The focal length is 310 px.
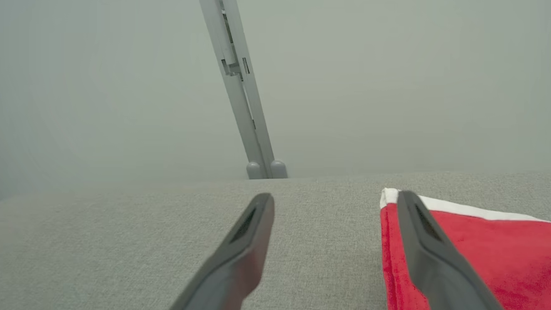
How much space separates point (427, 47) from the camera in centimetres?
61.5

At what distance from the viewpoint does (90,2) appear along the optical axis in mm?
777

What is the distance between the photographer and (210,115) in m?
0.829

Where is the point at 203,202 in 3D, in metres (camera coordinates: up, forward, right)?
(-0.068, 0.454, -0.100)

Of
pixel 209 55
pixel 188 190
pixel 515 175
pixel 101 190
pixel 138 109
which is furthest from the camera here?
pixel 138 109

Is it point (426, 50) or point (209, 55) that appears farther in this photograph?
point (209, 55)

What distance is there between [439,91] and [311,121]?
0.301 metres

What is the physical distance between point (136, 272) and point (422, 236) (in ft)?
1.108

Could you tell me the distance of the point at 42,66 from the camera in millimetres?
886

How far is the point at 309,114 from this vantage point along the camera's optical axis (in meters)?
0.752

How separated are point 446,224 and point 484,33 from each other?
0.562 m

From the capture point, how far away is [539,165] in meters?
0.639

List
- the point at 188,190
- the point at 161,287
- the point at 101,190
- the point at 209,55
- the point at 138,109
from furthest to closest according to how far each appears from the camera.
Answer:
the point at 138,109 → the point at 209,55 → the point at 101,190 → the point at 188,190 → the point at 161,287

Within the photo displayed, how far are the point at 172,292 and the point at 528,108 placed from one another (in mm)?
755

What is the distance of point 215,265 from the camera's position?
0.081m

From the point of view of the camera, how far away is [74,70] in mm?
870

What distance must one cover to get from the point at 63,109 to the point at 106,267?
2.400 ft

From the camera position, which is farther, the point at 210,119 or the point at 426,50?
the point at 210,119

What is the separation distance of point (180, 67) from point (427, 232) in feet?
2.598

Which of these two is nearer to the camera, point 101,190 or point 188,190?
point 188,190

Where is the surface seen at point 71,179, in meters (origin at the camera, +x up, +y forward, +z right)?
(-0.078, 1.049, -0.629)

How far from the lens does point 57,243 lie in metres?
0.432

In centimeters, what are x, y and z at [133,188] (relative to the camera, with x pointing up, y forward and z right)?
(-5.8, 56.3, -23.8)
